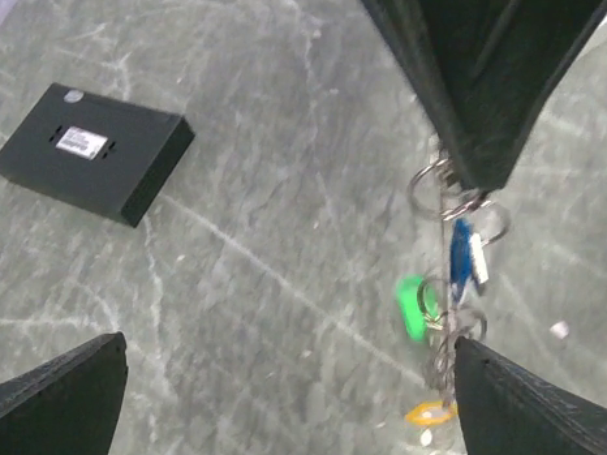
Q: The black box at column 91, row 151 sideways from the fingers: how far? (in centimeters) Just the number. Count right as positive.
A: -18.3
Q: Report the distance the black box lies ahead of the fingertips along the gripper's heading. (in centimeters) Just the number.
A: 30.2
